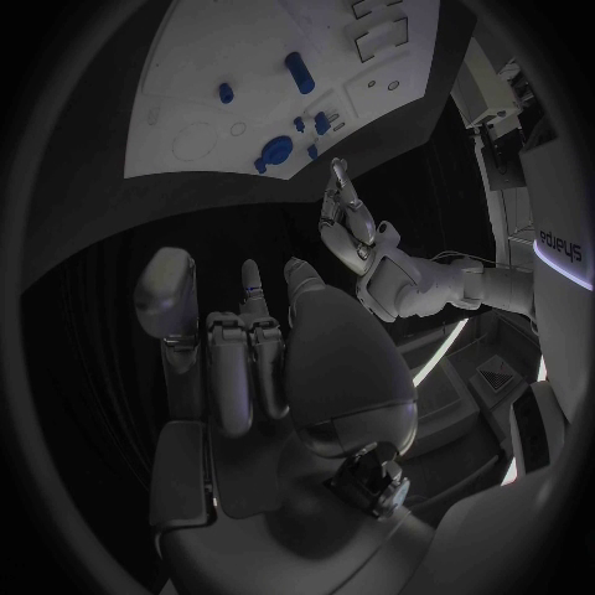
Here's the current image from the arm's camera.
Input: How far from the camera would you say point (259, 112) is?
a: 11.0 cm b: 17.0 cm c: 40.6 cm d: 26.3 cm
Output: b: 17.0 cm
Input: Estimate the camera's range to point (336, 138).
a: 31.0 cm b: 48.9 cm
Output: a: 31.0 cm
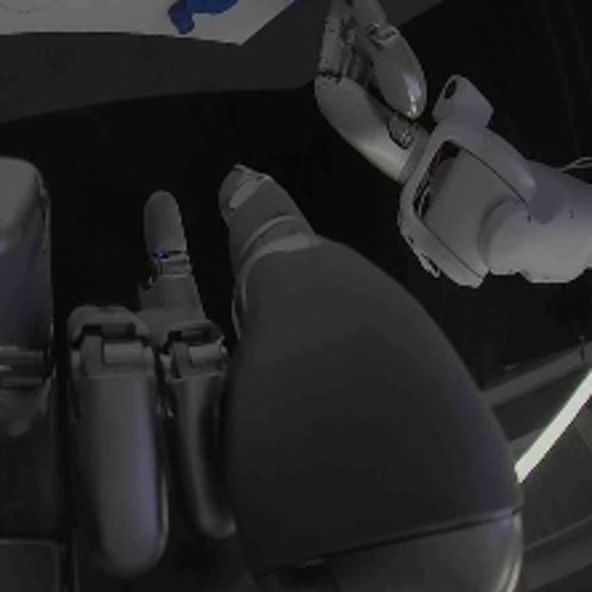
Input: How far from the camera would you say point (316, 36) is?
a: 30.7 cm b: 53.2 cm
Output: b: 53.2 cm
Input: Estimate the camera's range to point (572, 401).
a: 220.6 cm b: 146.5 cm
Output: b: 146.5 cm
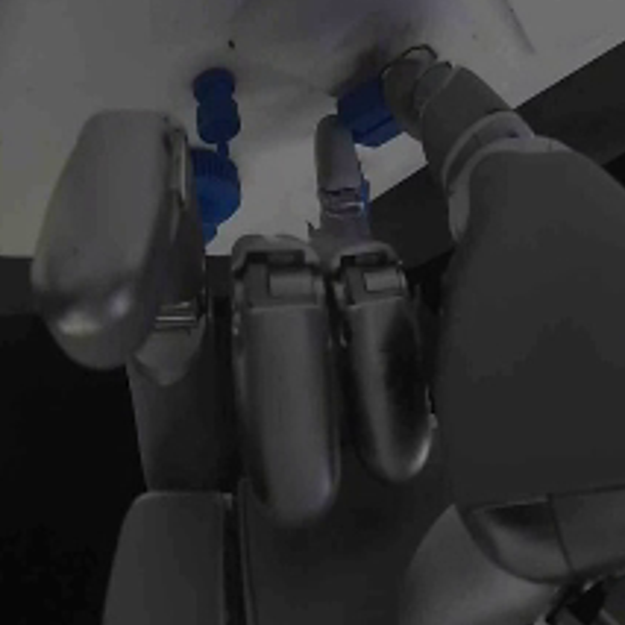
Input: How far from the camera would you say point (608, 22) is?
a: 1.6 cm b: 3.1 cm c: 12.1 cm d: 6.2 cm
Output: c: 12.1 cm
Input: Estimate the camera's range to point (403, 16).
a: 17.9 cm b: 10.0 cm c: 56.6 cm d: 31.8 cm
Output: b: 10.0 cm
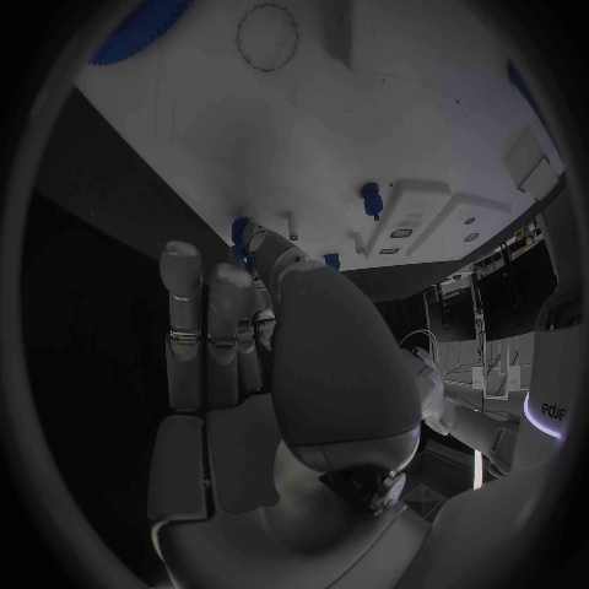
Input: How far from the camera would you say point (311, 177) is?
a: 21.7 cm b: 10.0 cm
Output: b: 10.0 cm
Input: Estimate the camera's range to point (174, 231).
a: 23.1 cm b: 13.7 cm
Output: b: 13.7 cm
